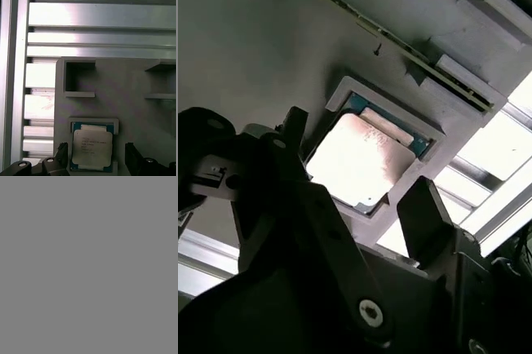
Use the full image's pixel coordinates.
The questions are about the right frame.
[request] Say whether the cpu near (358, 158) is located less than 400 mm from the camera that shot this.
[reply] yes
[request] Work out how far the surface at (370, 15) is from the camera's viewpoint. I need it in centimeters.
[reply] 13.6
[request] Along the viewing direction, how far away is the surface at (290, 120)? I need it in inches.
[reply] 5.2
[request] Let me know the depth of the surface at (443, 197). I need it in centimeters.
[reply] 20.0
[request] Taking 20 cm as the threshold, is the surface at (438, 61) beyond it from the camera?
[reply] no
